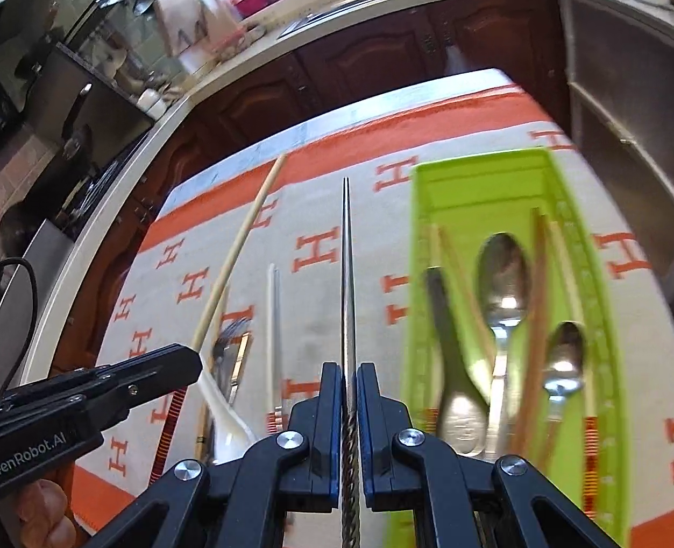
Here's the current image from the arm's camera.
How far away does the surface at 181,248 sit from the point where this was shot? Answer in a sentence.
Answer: The photo places the surface at 181,248 at a depth of 45 centimetres.
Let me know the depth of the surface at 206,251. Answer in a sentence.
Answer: From the lens, the surface at 206,251 is about 41 centimetres away.
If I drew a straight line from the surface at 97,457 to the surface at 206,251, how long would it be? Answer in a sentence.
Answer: Going straight from the surface at 97,457 to the surface at 206,251 covers 32 centimetres.
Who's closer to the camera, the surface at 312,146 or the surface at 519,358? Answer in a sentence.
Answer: Of the surface at 312,146 and the surface at 519,358, the camera is closer to the surface at 519,358.
